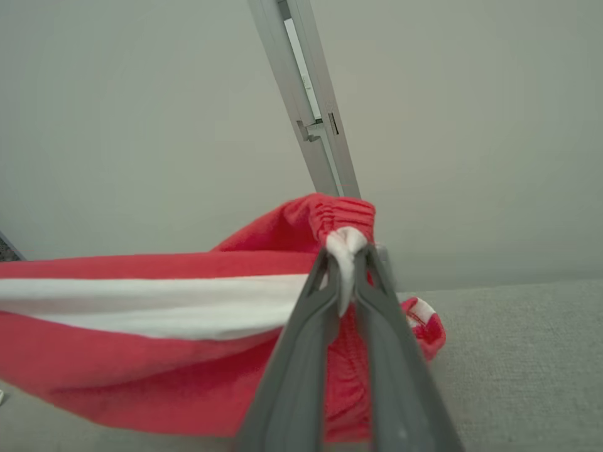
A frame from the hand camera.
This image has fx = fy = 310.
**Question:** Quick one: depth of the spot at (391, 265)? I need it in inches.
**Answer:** 22.9

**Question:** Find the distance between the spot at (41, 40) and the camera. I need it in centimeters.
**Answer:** 53.7

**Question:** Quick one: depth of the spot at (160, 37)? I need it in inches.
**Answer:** 18.9

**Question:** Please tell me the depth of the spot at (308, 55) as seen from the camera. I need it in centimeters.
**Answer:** 43.7

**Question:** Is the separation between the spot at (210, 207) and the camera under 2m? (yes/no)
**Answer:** yes

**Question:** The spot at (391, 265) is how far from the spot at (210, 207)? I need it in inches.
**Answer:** 14.6

